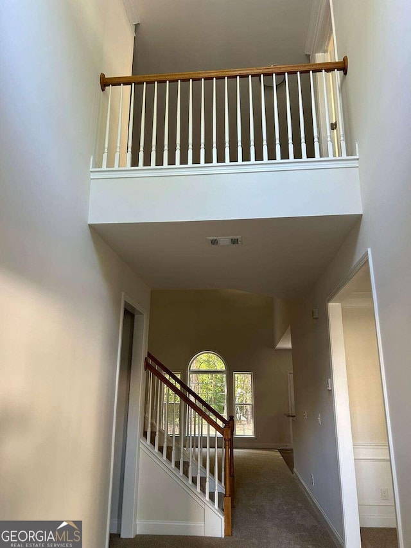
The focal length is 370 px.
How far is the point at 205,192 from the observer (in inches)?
105

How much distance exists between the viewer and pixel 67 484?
2.26m

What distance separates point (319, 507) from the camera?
4.16 meters

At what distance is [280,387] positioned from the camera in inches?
378

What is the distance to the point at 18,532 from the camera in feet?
5.82

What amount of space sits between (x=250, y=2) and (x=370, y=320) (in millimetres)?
3827

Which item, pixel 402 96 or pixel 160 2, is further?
pixel 160 2

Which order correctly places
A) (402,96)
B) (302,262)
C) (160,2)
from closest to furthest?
(402,96), (302,262), (160,2)

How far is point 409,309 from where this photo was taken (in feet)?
5.82

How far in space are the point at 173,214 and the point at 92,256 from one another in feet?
2.25

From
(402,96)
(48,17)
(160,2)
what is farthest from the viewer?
(160,2)

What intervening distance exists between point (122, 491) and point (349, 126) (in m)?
4.11

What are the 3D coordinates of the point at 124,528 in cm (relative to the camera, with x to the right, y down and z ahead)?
(-81, 256, 375)

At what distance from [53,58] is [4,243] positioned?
1297 millimetres

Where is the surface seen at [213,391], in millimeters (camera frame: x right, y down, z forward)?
(212, 3100, 9812)

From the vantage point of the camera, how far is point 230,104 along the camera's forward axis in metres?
5.57

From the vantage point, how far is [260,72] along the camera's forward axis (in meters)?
2.96

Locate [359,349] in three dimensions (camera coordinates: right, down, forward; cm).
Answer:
(171, 84, 414)

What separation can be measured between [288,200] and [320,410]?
105 inches

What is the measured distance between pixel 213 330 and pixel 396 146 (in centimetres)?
843

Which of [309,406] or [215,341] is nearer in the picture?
[309,406]

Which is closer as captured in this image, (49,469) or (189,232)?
(49,469)

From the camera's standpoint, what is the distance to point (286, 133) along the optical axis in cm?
615
